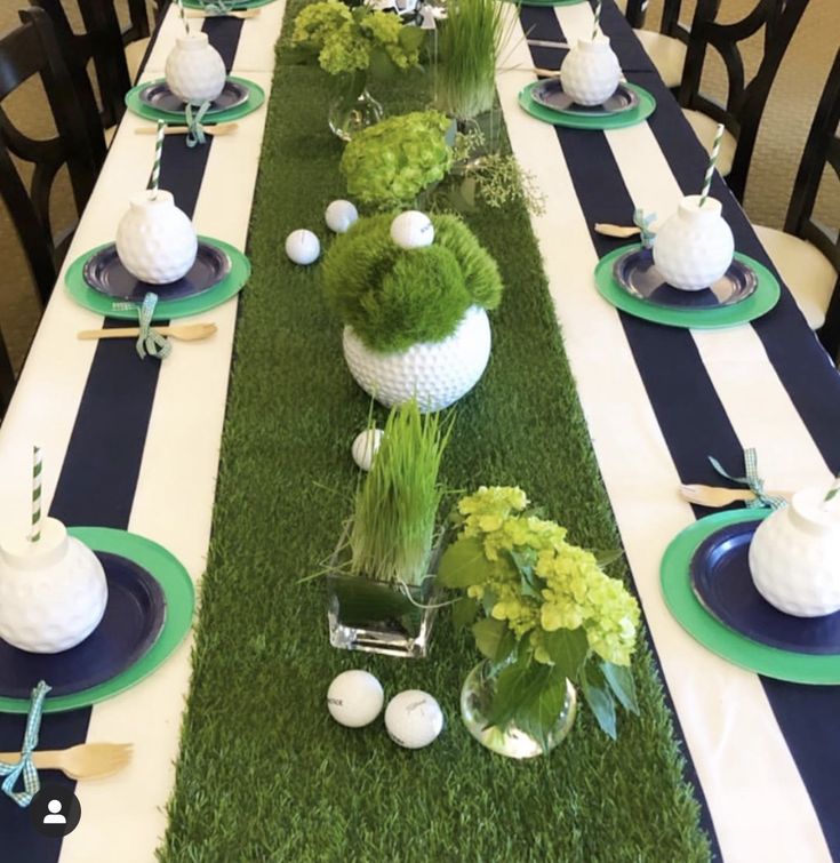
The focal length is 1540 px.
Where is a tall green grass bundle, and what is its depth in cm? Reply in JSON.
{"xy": [400, 500], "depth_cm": 134.8}
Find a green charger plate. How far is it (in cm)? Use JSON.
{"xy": [692, 314], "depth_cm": 181.0}
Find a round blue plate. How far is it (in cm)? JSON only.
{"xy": [671, 297], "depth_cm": 184.0}
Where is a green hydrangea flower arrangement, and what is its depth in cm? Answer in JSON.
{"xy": [538, 612], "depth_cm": 119.1}
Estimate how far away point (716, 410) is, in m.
1.679
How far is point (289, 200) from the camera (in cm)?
209.0
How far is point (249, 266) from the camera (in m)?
1.910
